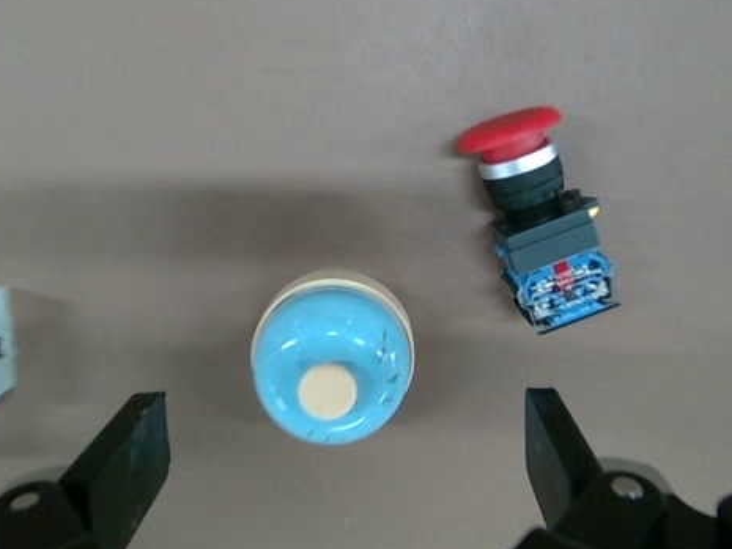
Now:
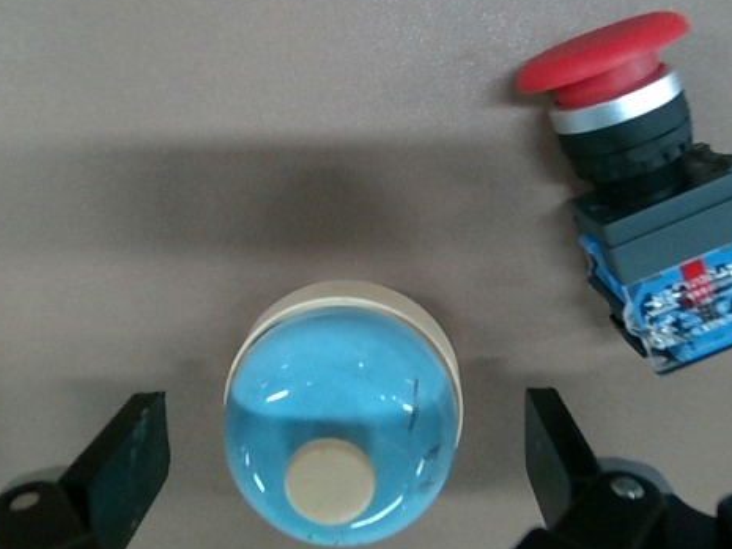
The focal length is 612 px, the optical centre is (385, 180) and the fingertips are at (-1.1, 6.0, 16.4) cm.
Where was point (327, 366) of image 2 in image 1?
[327, 321]
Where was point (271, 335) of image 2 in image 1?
[290, 301]
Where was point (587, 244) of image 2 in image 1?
[499, 250]
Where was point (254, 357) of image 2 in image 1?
[278, 314]
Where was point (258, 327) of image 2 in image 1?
[279, 298]
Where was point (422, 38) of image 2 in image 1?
[399, 110]
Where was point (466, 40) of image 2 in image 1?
[428, 113]
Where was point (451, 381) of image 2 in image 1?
[406, 336]
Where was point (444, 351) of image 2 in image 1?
[403, 318]
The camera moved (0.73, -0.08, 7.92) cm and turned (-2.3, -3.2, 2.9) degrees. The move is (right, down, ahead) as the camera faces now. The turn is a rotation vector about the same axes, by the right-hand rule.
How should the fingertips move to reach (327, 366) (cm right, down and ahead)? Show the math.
Same point in image 1: (327, 321)
Lens distortion: small
With the camera's turn undone = (327, 321) rotated by (2.3, 3.2, -2.9) degrees = (368, 297)
Shift in y = 297 - 366 = -69 px
Pixels from centre = 297 - 180 = 117 px
Depth = (focal length * move down - pixels from centre * move ahead) / shift = (612 * (-0.08) - 117 * 7.92) / (-69) = (-48.96 - 926.64) / (-69) = -975.6 / (-69) = 14.1 cm
Right of the camera = (x - centre x) * depth / focal length = (327 - 385) * 14.1 / 612 = -1.3 cm
Down from the camera = (y - centre y) * depth / focal length = (366 - 180) * 14.1 / 612 = 4.3 cm
Offset = (right, down, depth) - fingertips = (-1.3, 4.3, 14.1) - (-1.1, 6.0, 16.4) = (-0.2, -1.7, -2.3) cm
Would the fingertips close on that exact spot? no
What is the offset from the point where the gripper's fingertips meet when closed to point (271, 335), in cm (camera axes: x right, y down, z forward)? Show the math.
Same point in image 1: (290, 301)
Lens distortion: small
With the camera's turn undone = (290, 301) rotated by (2.3, 3.2, -2.9) degrees = (331, 279)
Shift in x = 331 - 271 = 60 px
Pixels from centre = 331 - 385 = -54 px
Depth = (focal length * move right - pixels from centre * move ahead) / shift = (612 * 0.73 - (-54) * 7.92) / 60 = (446.76 - (-427.68)) / 60 = 874.44 / 60 = 14.6 cm
Right of the camera = (x - centre x) * depth / focal length = (271 - 385) * 14.6 / 612 = -2.7 cm
Down from the camera = (y - centre y) * depth / focal length = (335 - 180) * 14.6 / 612 = 3.7 cm
Offset = (right, down, depth) - fingertips = (-2.7, 3.7, 14.6) - (-1.1, 6.0, 16.4) = (-1.6, -2.3, -1.8) cm
Would the fingertips close on that exact spot? no
